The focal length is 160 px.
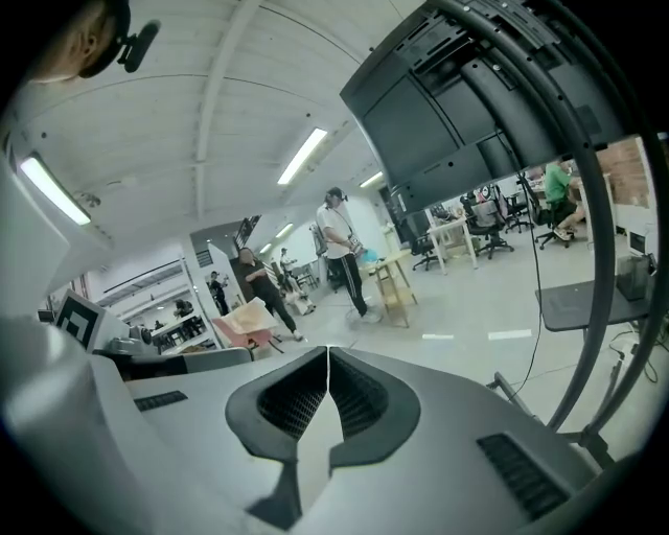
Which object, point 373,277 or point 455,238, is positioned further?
point 373,277

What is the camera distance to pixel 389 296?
1.810 m

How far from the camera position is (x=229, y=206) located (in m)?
2.886

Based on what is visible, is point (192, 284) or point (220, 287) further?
point (220, 287)

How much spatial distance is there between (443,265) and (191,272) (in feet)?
13.948

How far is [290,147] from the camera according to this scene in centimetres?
213.2

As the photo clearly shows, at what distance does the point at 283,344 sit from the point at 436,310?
6.887 feet

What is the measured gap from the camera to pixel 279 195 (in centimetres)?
354.4

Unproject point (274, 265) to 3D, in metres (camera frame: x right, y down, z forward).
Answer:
(-1.937, -0.068, 5.109)

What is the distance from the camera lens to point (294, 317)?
132.03 inches

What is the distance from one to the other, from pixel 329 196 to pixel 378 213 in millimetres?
3498

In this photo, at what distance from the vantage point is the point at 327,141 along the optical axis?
2.339 m

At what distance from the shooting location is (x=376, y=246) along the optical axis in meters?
4.533

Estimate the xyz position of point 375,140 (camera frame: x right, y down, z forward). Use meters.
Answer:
(0.165, -0.485, 0.495)

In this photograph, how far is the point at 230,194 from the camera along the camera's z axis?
8.357 feet

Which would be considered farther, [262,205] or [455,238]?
[262,205]

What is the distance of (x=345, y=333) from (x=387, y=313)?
58.4 centimetres
